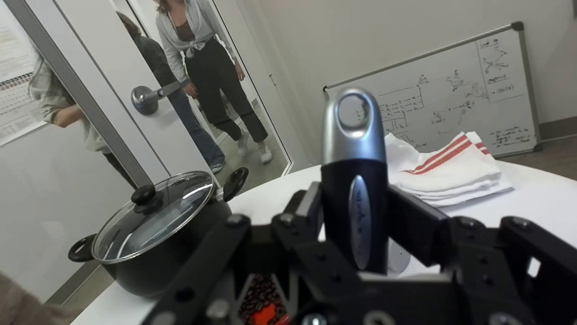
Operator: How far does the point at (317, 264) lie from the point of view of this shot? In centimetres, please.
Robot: 9.2
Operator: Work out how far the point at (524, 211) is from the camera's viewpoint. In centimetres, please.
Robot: 42.0
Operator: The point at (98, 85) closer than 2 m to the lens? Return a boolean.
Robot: true
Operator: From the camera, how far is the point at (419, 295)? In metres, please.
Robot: 0.087
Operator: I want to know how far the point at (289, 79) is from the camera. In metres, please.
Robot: 2.020
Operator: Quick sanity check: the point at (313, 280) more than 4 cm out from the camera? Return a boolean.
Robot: true
